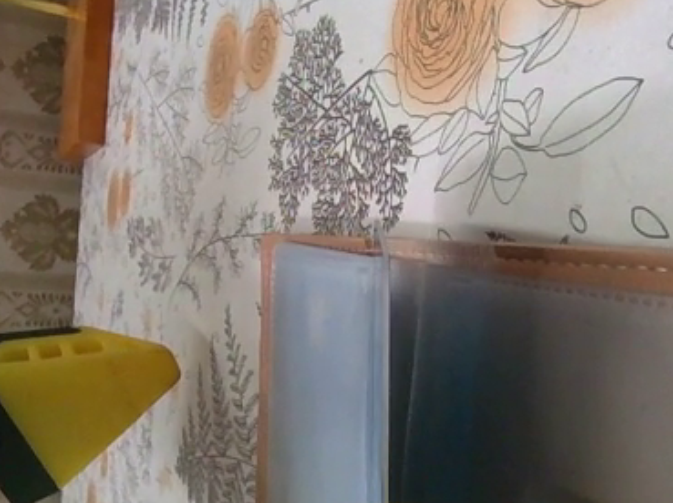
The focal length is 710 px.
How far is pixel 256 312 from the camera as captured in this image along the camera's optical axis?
22.6cm

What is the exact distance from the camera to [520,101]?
0.396ft

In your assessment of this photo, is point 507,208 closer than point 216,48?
Yes

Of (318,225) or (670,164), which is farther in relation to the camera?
(318,225)

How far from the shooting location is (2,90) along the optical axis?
2.084 ft

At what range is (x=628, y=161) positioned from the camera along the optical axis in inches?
3.90

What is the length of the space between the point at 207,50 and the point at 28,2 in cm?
30.4

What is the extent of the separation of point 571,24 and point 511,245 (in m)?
0.036

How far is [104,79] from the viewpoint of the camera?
19.91 inches

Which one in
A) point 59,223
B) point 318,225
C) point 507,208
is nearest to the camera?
point 507,208

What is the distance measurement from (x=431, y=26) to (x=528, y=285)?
0.223 ft

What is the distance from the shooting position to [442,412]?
0.117 metres

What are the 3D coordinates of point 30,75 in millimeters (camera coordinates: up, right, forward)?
(154, -269, 644)

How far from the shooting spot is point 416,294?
0.127 m

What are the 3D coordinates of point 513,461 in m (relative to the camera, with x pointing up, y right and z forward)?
(-0.031, 0.026, 0.103)

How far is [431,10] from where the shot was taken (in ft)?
0.484

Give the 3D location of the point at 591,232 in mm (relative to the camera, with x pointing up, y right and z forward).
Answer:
(3, 38, 104)

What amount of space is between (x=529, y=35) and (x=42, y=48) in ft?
2.034

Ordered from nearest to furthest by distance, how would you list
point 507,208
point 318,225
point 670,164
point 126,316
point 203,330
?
1. point 670,164
2. point 507,208
3. point 318,225
4. point 203,330
5. point 126,316

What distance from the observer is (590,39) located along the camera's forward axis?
4.23 inches

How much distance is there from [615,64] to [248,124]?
0.515ft

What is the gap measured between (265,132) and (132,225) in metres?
0.199

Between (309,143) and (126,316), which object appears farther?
(126,316)
